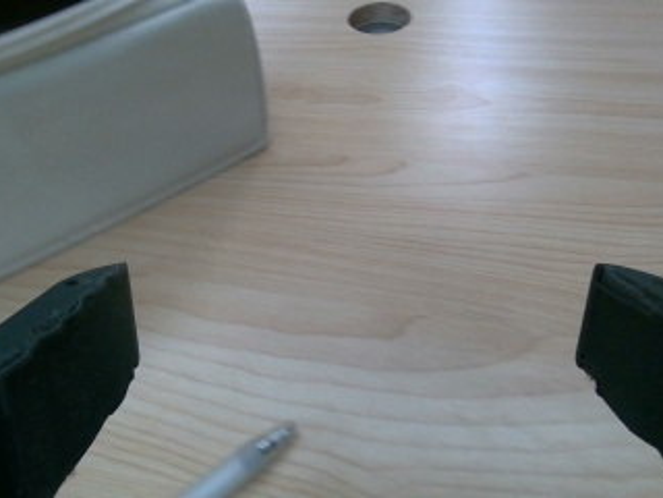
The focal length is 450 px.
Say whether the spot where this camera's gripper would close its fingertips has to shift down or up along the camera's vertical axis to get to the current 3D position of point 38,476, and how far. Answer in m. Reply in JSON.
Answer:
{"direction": "down", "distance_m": 0.023}

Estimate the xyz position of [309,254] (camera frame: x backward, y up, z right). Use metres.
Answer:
(-0.224, -0.003, -0.011)

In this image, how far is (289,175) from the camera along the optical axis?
0.258 m

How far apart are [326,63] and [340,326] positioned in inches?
8.16

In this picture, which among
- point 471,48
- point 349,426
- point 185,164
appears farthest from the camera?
point 471,48

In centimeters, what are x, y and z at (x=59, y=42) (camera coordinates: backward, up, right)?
(-16.2, 7.6, -10.1)

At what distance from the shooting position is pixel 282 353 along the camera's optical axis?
19.4 cm

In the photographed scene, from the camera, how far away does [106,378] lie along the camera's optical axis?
7.7cm

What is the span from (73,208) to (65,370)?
0.597ft

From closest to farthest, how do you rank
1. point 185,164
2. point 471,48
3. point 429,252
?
point 429,252, point 185,164, point 471,48

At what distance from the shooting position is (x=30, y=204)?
8.04 inches

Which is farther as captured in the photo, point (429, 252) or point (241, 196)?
point (241, 196)

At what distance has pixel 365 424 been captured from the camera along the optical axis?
17.5cm

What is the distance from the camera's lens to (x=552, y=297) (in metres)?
0.202

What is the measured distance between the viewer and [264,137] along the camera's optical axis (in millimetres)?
265

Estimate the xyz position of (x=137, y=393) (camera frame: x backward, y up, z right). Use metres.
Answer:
(-0.188, -0.061, -0.082)

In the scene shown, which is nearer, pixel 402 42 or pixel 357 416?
pixel 357 416

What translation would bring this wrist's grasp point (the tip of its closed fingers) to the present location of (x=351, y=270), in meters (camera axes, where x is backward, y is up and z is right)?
(-0.105, -0.002, 0.004)

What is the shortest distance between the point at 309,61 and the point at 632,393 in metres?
0.302

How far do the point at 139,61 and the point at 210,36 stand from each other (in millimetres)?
33

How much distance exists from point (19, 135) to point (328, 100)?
17.9cm

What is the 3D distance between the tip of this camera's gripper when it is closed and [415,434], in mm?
91

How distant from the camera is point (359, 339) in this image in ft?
0.644

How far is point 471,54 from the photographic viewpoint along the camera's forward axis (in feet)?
1.038

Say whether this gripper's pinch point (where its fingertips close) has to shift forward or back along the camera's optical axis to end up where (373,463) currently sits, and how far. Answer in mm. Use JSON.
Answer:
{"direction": "forward", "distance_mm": 55}
